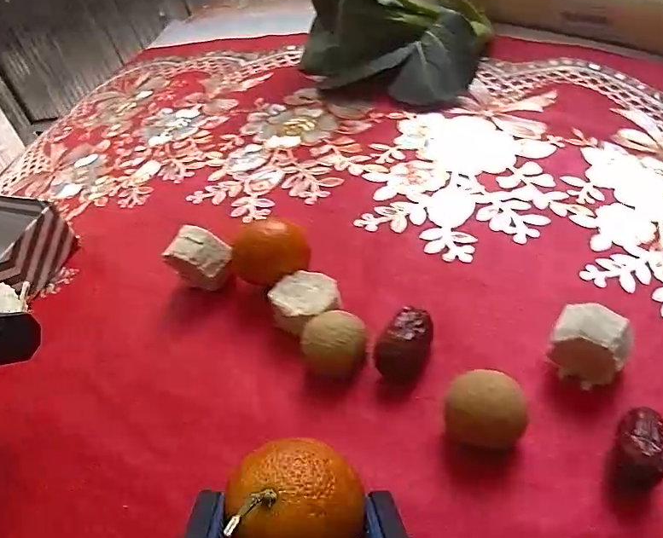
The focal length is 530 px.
How much further from the camera does the spot at pixel x=240, y=98 appear to be than the orange near x=295, y=507, in centimeters? Roughly is fine. Depth difference is 28 cm.
checking depth order, the spot at pixel x=287, y=349 or the spot at pixel x=84, y=86 nearer the camera? The spot at pixel x=287, y=349 is nearer the lens.
What's the z-distance of the spot at pixel x=163, y=463 from the camera, in centimeters? Roughly is fine. Its depth is about 19 cm.
